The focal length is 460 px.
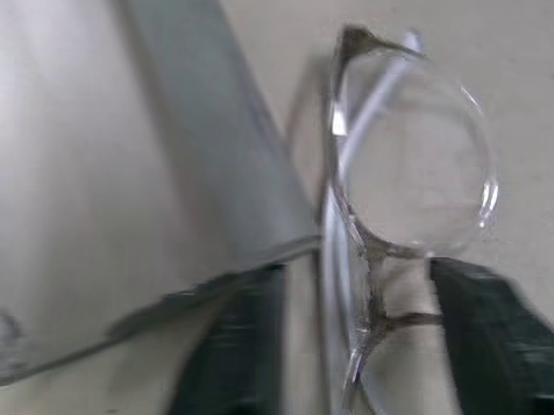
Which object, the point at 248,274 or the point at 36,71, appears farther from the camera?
the point at 36,71

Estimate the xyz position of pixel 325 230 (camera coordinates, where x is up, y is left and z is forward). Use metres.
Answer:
(-0.006, -0.012, 0.117)

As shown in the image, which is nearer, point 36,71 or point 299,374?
point 299,374

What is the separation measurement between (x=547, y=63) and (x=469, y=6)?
26mm

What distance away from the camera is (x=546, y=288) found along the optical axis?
0.332 feet

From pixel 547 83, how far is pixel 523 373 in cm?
8.2

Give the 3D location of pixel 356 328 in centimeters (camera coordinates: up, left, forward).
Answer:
(-3.1, -2.0, 11.4)

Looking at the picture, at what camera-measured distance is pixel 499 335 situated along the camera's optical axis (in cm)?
7.2

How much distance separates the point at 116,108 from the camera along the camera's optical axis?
12.8cm

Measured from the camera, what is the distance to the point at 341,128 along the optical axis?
12.1cm

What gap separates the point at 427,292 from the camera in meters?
0.112

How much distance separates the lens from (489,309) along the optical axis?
0.080 metres

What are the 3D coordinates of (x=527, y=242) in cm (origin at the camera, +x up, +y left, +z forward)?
(-0.8, -6.0, 10.5)

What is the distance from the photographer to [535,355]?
6.6cm

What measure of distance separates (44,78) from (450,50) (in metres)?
0.114

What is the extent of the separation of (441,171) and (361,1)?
0.053 metres

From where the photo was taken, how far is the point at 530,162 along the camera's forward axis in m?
0.110

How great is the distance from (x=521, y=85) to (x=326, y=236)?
0.210 feet

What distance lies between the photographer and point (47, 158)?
131mm
